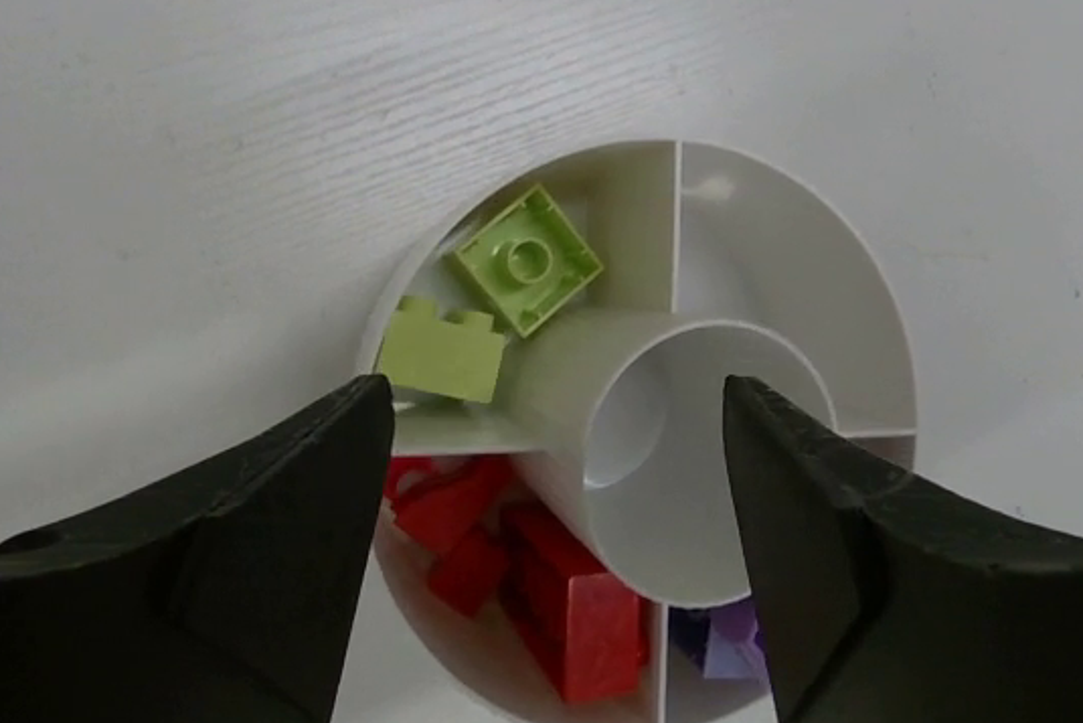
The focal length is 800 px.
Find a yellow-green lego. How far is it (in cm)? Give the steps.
Position in the image: (448, 357)
Edges: (386, 335), (499, 364)
Apparent size = sqrt((499 - 386)^2 + (364 - 335)^2) = 117 px
True size: about 3.0 cm
Depth = focal length * true size / apparent size = 800 * 3.0 / 117 = 20.5 cm
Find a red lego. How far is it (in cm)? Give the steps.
Position in the image: (573, 614)
Edges: (507, 507), (629, 690)
Apparent size = sqrt((629 - 507)^2 + (690 - 507)^2) = 220 px
True size: about 5.6 cm
Depth = focal length * true size / apparent size = 800 * 5.6 / 220 = 20.4 cm
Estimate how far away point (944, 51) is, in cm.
32.5
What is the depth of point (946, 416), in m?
0.332
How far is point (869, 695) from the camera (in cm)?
7.4
